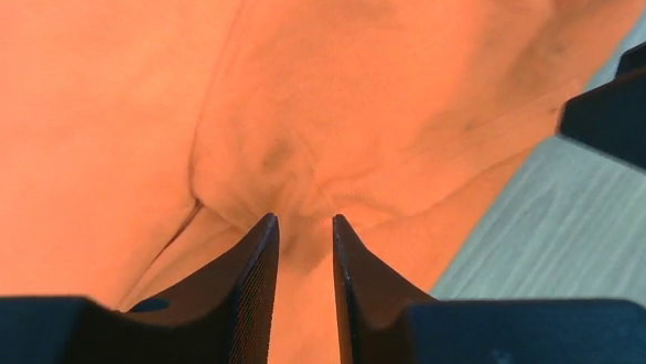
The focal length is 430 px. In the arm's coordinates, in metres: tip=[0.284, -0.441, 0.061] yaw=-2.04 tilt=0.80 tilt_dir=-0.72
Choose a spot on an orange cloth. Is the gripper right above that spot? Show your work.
Orange cloth: at (308, 61)
Spot straight below the gripper: (286, 203)
Error right in the image ≈ 0.011 m
Error up in the image ≈ 0.060 m
Image right, in the arm's axes = (cos(yaw), sin(yaw)) = (cos(-2.04), sin(-2.04)) = (-0.452, -0.892)
Image up, in the arm's axes = (-sin(yaw), cos(yaw)) = (0.892, -0.452)
Move = error right × image right + error up × image up = 0.011 × (-0.452, -0.892) + 0.060 × (0.892, -0.452) = (0.049, -0.037) m
Target = tip + move = (0.284, -0.441) + (0.049, -0.037) = (0.333, -0.478) m
Distance to move = √(0.049² + (-0.037)²) = 0.061 m
Lined up (within 0.02 m)? 0.061 ≥ 0.02, so no
